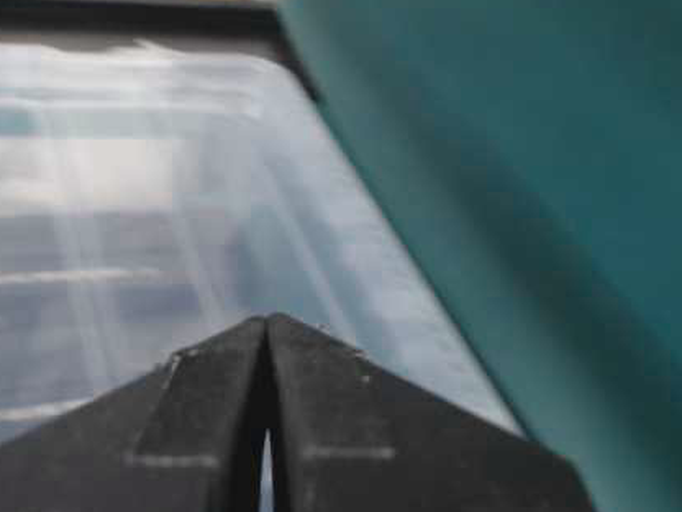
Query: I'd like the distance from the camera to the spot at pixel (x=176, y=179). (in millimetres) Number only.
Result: 507
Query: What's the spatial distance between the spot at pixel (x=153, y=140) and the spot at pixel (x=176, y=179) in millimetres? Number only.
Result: 24
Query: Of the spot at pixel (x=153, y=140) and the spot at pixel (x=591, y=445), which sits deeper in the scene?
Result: spot at pixel (x=591, y=445)
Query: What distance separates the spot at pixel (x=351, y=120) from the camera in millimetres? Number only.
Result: 849
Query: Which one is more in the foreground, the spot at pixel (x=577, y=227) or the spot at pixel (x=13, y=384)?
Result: spot at pixel (x=13, y=384)
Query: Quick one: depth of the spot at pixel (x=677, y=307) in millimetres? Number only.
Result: 526
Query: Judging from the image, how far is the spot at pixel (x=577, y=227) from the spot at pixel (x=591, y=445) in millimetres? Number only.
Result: 119
